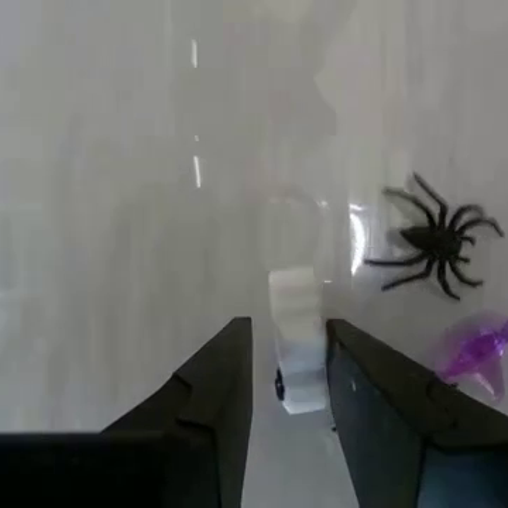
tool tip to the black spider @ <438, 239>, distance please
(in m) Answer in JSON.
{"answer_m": 0.05}

